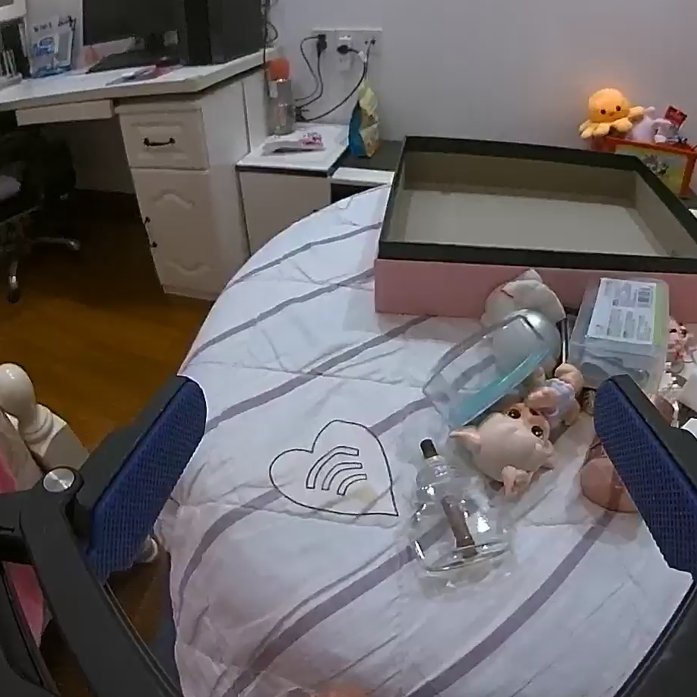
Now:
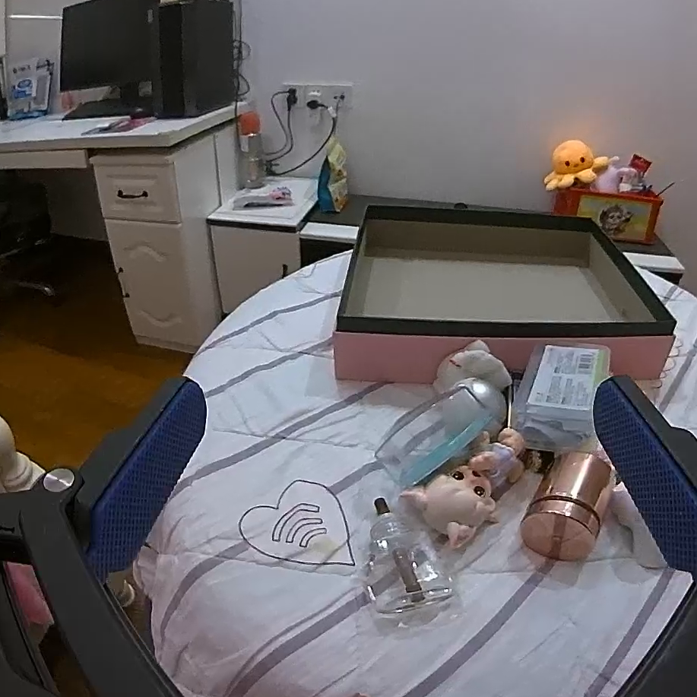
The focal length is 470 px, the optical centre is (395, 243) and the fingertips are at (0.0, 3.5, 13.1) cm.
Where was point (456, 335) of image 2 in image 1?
[507, 264]
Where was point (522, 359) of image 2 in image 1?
[576, 292]
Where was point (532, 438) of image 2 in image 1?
[590, 376]
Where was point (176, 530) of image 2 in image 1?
[198, 478]
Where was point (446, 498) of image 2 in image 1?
[502, 438]
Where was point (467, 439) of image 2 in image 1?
[522, 375]
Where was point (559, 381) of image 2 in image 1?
[619, 314]
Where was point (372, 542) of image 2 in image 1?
[418, 490]
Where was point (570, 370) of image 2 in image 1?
[629, 303]
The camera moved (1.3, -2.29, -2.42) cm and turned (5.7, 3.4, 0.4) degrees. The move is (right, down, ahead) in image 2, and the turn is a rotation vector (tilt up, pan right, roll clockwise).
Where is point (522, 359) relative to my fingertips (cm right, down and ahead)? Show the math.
Match in image 1: (576, 292)
Lens distortion: too large to triangulate
Estimated depth: about 34.9 cm
Right of the camera: about 9.9 cm
Down from the camera: about 9.0 cm
Offset = (right, down, depth) - fingertips = (9.9, 9.0, 34.9) - (0.0, 3.5, 13.1) = (9.9, 5.5, 21.8) cm
Between the fingers? no
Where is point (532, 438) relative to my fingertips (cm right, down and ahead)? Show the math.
Match in image 1: (590, 376)
Lens distortion: too large to triangulate
Estimated depth: about 27.2 cm
Right of the camera: about 8.8 cm
Down from the camera: about 12.5 cm
Offset = (right, down, depth) - fingertips = (8.8, 12.5, 27.2) - (0.0, 3.5, 13.1) = (8.8, 9.0, 14.1) cm
Between the fingers? no
